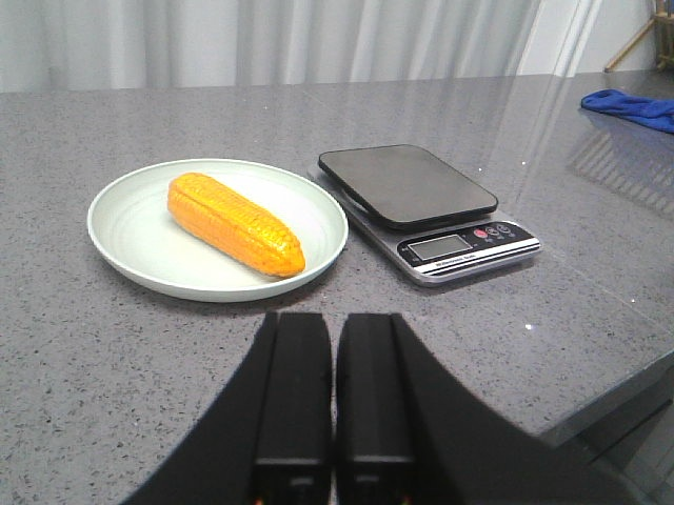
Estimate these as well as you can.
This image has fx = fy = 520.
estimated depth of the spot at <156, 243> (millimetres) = 399
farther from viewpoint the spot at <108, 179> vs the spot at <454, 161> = spot at <454, 161>
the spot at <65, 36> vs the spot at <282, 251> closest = spot at <282, 251>
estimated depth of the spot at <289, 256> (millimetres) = 367
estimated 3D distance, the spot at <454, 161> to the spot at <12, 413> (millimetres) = 527
